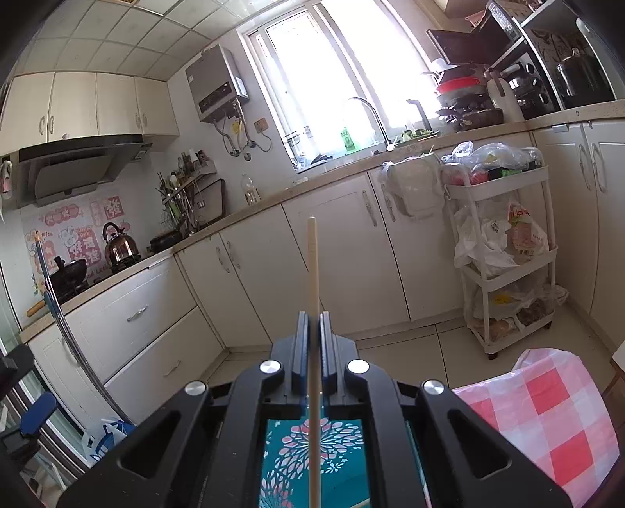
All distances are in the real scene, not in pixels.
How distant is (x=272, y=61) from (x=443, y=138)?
143.2 centimetres

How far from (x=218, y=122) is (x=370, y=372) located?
1.831 meters

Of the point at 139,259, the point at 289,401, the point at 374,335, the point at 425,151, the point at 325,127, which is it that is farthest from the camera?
the point at 325,127

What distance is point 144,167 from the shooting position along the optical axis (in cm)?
156.4

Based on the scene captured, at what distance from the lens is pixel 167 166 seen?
1.629m

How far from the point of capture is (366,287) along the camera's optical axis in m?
1.003

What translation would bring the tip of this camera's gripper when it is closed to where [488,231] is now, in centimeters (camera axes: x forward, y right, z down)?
(43.7, 51.0, -12.4)

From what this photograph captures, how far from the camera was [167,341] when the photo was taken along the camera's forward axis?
3.410 feet

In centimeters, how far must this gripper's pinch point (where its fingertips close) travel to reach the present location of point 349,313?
97.9

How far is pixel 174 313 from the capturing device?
114.6cm

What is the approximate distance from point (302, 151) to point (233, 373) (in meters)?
1.436

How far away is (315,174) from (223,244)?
714 millimetres

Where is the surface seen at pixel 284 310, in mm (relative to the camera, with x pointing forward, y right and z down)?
(1167, -144, 243)

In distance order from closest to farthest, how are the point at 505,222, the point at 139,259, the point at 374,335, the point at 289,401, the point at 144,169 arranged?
1. the point at 289,401
2. the point at 505,222
3. the point at 374,335
4. the point at 139,259
5. the point at 144,169

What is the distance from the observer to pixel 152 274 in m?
1.065

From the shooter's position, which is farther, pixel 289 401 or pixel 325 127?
pixel 325 127

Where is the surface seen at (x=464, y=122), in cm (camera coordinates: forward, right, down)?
(69.1, 59.3, -54.7)

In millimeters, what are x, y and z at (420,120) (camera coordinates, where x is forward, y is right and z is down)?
(1070, 589, -784)

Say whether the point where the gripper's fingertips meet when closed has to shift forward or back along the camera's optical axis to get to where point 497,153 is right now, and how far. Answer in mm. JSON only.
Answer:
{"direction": "forward", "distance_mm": 330}

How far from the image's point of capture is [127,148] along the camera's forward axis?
3.410ft

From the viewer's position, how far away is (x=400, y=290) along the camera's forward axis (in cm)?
96.4

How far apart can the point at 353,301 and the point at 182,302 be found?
943 millimetres

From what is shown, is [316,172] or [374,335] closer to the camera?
[374,335]

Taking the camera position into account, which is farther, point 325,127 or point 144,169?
point 144,169

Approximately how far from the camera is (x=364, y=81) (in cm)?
121.0

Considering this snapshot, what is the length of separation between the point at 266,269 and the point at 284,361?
1043 millimetres

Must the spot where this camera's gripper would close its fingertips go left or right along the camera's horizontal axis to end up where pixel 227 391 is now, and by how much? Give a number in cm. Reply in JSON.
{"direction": "left", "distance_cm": 3.3}
